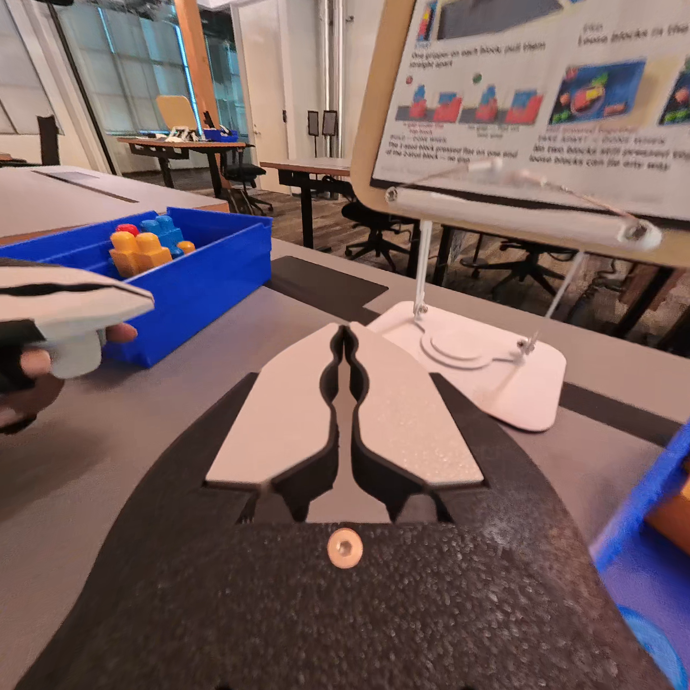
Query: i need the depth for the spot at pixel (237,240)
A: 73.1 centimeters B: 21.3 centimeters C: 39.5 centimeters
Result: C
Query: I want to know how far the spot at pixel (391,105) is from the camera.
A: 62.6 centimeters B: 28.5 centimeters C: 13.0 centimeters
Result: B
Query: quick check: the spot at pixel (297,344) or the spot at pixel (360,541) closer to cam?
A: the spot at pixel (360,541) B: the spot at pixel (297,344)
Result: A
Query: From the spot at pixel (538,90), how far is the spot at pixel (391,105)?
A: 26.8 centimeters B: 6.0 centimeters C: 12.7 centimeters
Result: C
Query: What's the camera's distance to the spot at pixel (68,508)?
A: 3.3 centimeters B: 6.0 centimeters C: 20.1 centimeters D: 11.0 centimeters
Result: C
